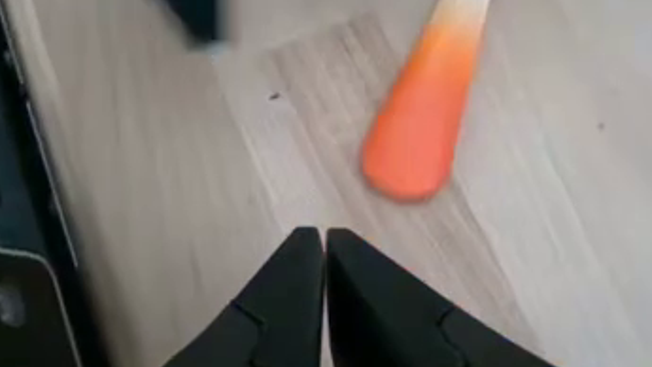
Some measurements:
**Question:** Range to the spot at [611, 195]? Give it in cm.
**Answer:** 15.9 cm

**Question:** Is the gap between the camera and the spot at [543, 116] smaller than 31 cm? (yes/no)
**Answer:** yes

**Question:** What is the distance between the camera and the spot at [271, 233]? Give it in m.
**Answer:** 0.156 m

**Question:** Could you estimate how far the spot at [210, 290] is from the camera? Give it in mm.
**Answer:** 153 mm

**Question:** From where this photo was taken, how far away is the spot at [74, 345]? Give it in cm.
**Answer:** 13.7 cm

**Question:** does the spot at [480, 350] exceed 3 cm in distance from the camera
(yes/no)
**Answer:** yes

